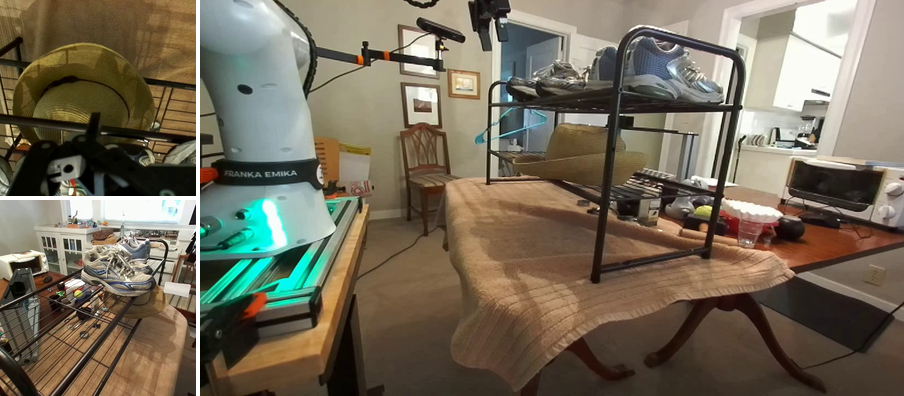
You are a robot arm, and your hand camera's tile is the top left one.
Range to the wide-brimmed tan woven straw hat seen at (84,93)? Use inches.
15.2 in
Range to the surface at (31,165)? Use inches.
3.7 in
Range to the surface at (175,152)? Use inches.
10.7 in
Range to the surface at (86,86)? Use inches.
15.9 in
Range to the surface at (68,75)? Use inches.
17.4 in
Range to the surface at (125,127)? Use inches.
18.0 in
